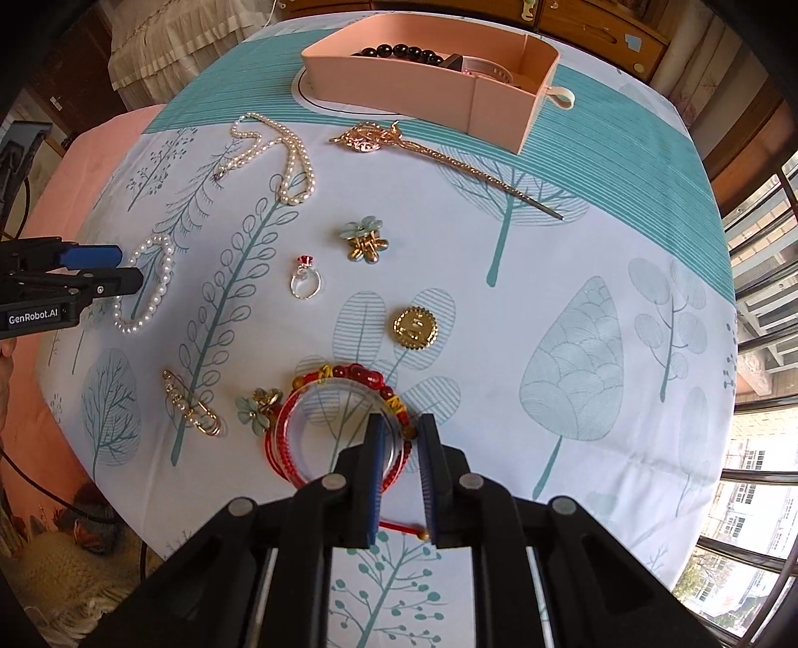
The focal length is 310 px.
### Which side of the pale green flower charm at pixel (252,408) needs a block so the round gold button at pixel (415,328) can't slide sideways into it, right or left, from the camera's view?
Right

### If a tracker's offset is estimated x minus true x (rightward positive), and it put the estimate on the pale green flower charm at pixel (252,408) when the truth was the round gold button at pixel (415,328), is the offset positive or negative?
Negative

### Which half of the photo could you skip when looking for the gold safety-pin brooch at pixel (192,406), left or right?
Right

